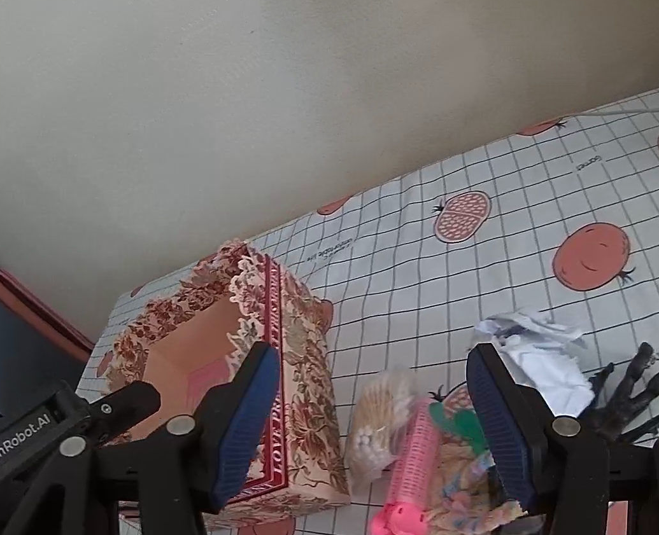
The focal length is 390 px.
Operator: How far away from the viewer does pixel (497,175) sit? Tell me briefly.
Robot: Somewhere near 389 mm.
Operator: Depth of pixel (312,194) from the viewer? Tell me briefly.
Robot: The camera is 633 mm from pixel (312,194).
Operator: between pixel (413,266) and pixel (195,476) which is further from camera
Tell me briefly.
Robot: Pixel (413,266) is further away.
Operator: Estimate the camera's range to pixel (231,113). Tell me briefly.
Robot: 540 mm.
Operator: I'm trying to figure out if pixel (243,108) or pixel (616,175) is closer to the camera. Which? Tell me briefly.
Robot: Pixel (616,175) sits closer.
